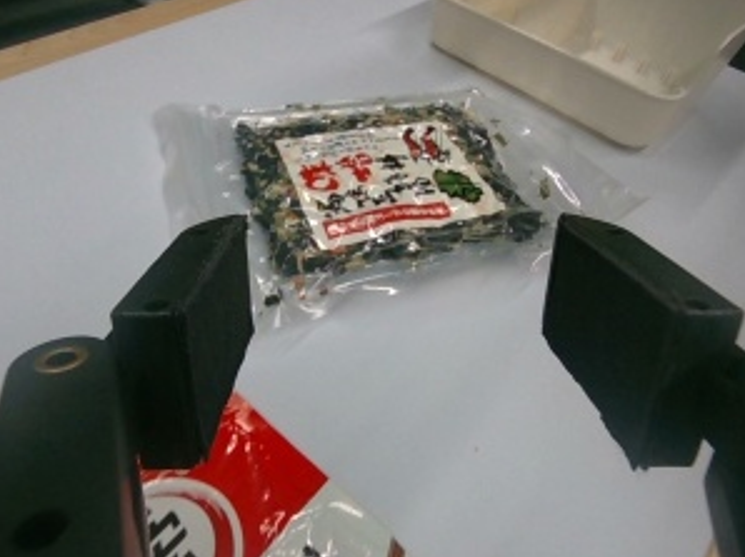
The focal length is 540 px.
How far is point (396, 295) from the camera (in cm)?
30.1
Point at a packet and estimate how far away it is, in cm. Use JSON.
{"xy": [386, 186], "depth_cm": 33.3}
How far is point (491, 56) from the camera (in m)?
0.44
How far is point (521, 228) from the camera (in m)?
0.32
